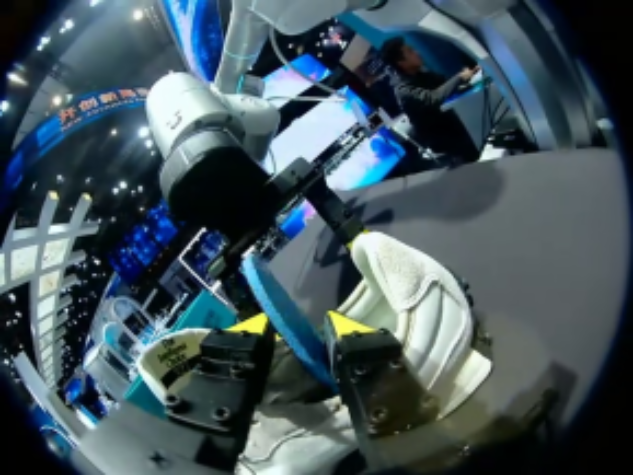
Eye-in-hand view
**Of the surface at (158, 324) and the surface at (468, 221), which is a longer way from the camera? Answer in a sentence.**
For the surface at (158, 324) versus the surface at (468, 221), the deeper object is the surface at (158, 324).

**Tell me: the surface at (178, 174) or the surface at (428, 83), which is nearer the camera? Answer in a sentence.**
In the depth comparison of the surface at (178, 174) and the surface at (428, 83), the closer one is the surface at (178, 174).

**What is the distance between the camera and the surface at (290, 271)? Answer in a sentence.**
From where the picture was taken, the surface at (290, 271) is about 582 millimetres away.

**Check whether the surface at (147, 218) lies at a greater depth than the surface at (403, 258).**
Yes.

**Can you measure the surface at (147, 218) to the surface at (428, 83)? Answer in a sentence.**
Measured point to point, the surface at (147, 218) and the surface at (428, 83) are 5197 millimetres apart.

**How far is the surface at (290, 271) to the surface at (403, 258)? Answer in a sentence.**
The estimated distance from the surface at (403, 258) to the surface at (290, 271) is 504 millimetres.

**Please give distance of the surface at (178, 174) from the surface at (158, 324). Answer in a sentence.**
A string stretched from the surface at (178, 174) to the surface at (158, 324) would measure 5516 millimetres.

